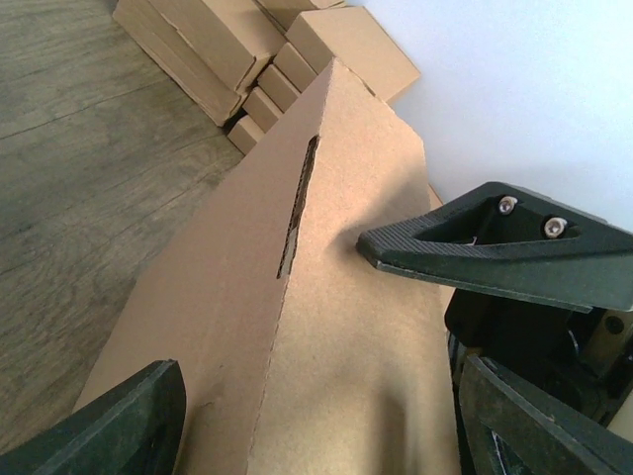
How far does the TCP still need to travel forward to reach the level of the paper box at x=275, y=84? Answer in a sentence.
The forward distance from the fingertips along the approach axis to the paper box at x=275, y=84 is 0.429 m.

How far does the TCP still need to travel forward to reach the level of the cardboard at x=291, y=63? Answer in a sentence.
The forward distance from the fingertips along the approach axis to the cardboard at x=291, y=63 is 0.418 m.

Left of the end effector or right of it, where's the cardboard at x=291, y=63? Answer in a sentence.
With respect to the fingers, the cardboard at x=291, y=63 is located on the left.

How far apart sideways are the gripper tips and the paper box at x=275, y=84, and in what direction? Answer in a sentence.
Measured sideways from the fingers, the position of the paper box at x=275, y=84 is 0.055 m left.

